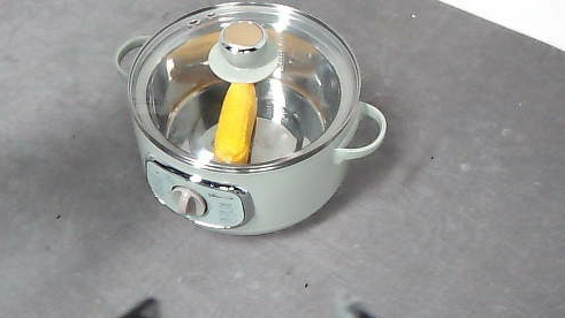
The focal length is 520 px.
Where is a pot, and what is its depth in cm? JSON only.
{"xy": [246, 153], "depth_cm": 56.3}
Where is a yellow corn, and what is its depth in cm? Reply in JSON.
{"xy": [236, 123], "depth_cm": 56.3}
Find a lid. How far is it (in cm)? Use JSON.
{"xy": [243, 52], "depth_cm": 47.1}
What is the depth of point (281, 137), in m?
0.639
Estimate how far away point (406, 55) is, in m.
0.740
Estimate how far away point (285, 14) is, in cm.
55.6
